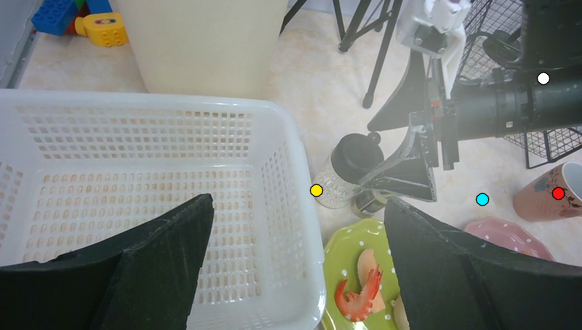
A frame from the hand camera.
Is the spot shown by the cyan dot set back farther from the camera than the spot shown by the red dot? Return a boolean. True
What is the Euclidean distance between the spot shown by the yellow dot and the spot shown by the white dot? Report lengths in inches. 11.0 in
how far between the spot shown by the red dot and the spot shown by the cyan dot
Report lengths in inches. 4.1 in
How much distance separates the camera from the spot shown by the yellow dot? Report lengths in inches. 17.0 in
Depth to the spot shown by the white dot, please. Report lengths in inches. 9.2 in
